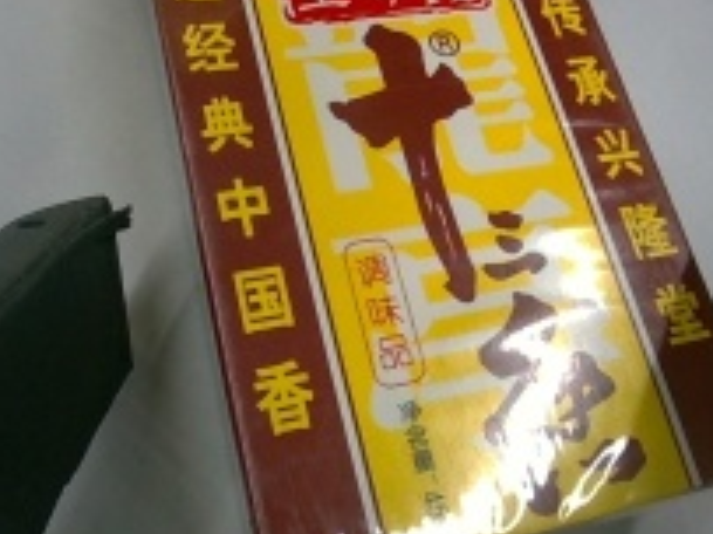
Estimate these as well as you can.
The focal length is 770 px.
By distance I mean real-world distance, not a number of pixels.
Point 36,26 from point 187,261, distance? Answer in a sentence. The distance is about 1.8 in.
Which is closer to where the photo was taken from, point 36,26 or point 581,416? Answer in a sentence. The nearer one is point 581,416.
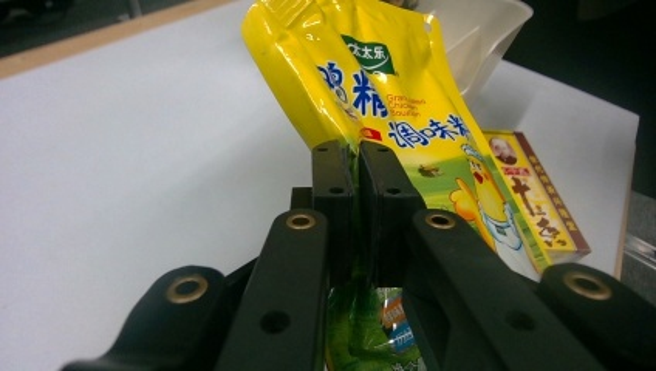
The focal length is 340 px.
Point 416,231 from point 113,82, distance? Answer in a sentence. The distance is about 13.8 in.
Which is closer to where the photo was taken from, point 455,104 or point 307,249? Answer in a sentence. The nearer one is point 307,249.
